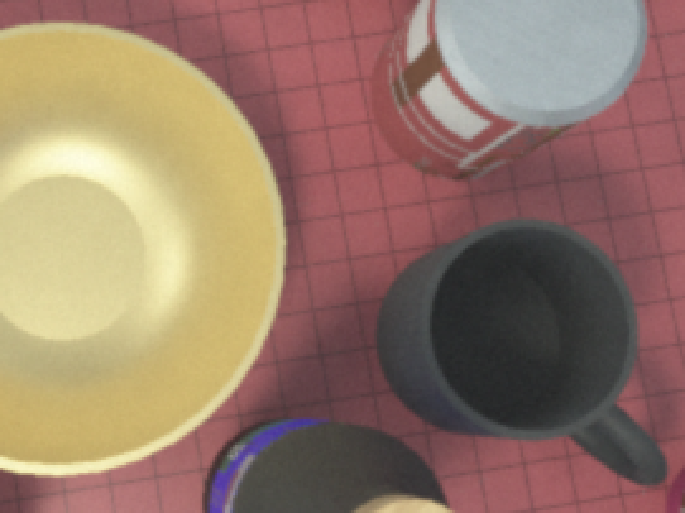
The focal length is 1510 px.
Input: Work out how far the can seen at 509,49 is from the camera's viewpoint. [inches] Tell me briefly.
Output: Approximately 18.2 inches.
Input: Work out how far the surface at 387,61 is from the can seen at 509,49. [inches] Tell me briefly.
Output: Just about 3.4 inches.
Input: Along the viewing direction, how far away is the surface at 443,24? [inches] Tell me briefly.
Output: Somewhere near 18.2 inches.
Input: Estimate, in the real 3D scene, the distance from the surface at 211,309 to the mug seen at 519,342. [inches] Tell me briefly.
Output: Around 4.6 inches.
